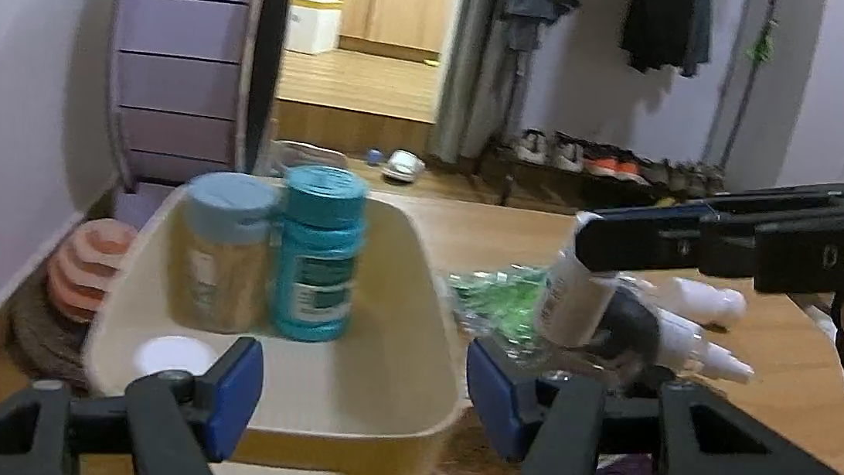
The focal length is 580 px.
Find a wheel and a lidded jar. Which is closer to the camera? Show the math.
Wheel: pixel (203, 36), depth ≈ 101.8 cm
Lidded jar: pixel (222, 261), depth ≈ 29.7 cm
Comparison: 29.7 < 101.8
Closer: lidded jar
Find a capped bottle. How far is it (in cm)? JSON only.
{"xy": [319, 261], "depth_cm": 30.2}
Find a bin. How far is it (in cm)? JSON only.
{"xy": [435, 315], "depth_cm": 25.4}
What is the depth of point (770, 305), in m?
0.472
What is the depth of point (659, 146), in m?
2.191
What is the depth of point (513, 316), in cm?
35.1
